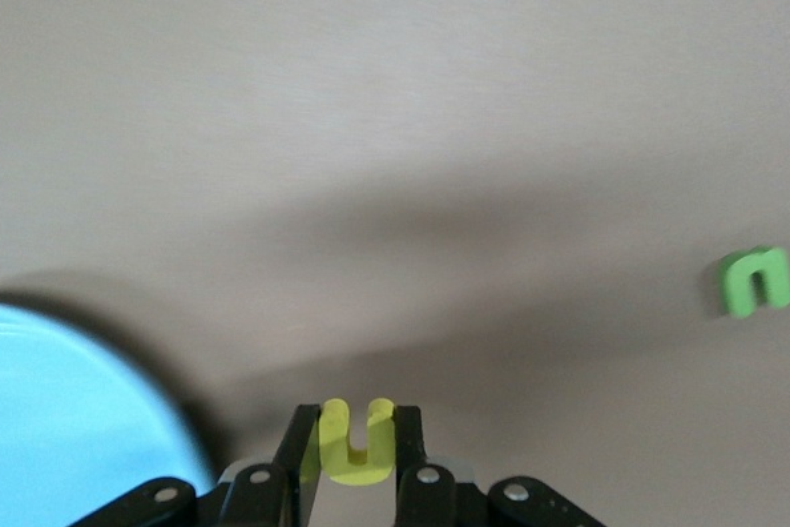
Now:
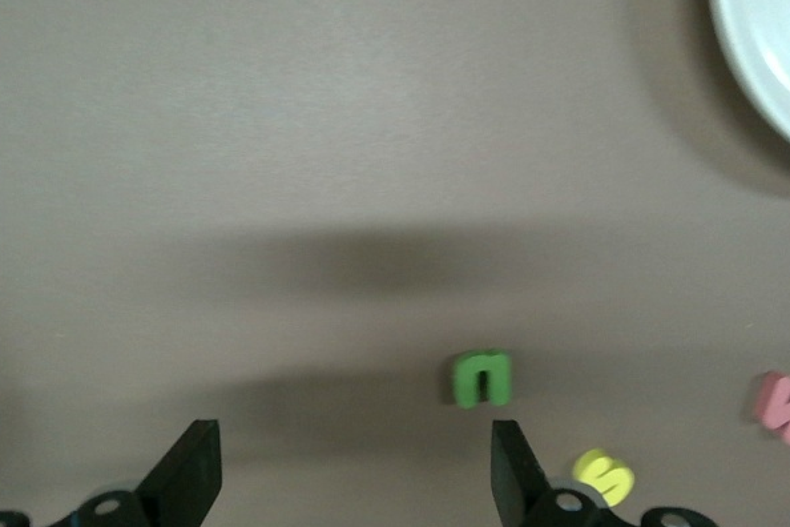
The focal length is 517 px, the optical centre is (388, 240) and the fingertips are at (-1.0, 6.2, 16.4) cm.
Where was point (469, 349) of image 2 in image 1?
[732, 251]
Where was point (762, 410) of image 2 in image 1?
out of view
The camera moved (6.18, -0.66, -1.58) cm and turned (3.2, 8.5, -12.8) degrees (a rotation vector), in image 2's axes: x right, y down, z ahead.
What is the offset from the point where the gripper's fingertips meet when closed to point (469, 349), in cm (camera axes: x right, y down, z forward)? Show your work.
Match in image 1: (732, 251)
Lens distortion: small
Corrected for the turn = (732, 251) rotated by (-3.2, -8.5, 12.8) degrees = (620, 340)
Shift in x = 620 - 469 = 151 px
Pixels from centre = 620 - 388 = 232 px
Depth = (focal length * move right - pixels from centre * move ahead) / shift = (517 * 6.18 - 232 * (-1.58)) / 151 = (3195.06 - (-366.56)) / 151 = 3561.62 / 151 = 23.6 cm
Right of the camera = (x - centre x) * depth / focal length = (469 - 388) * 23.6 / 517 = 3.7 cm
Down from the camera = (y - centre y) * depth / focal length = (349 - 240) * 23.6 / 517 = 5.0 cm
From the fingertips = (right, down, depth) - fingertips = (3.7, 5.0, 23.6) - (-1.0, 6.2, 16.4) = (4.7, -1.2, 7.2) cm
Is that point where the fingertips would close? no
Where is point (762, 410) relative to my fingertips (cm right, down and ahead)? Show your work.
Match in image 1: out of view, so can't triangulate
Depth by eye ~ 24.1 cm
Right of the camera ~ 17.7 cm
Down from the camera ~ 8.0 cm
From the fingertips = (right, down, depth) - fingertips = (17.7, 8.0, 24.1) - (-1.0, 6.2, 16.4) = (18.7, 1.8, 7.7) cm
Is that point where the fingertips would close? no
